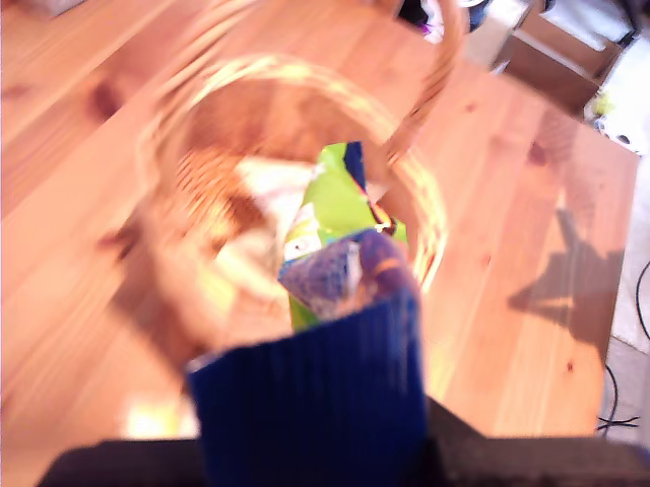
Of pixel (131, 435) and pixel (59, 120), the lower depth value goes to pixel (131, 435).
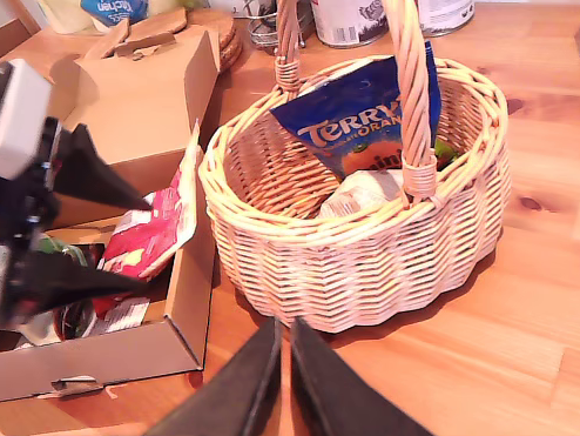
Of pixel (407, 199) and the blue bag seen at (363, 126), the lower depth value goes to pixel (407, 199).
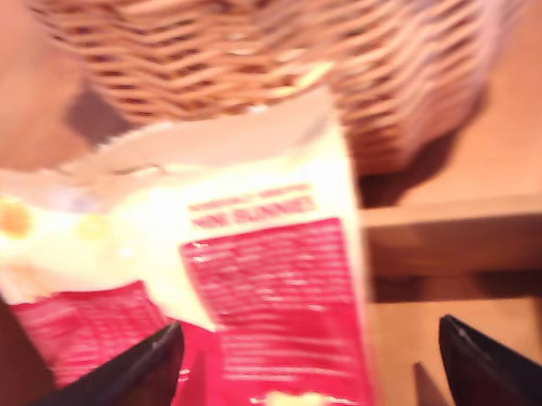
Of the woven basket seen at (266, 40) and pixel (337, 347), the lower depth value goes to the woven basket seen at (266, 40).
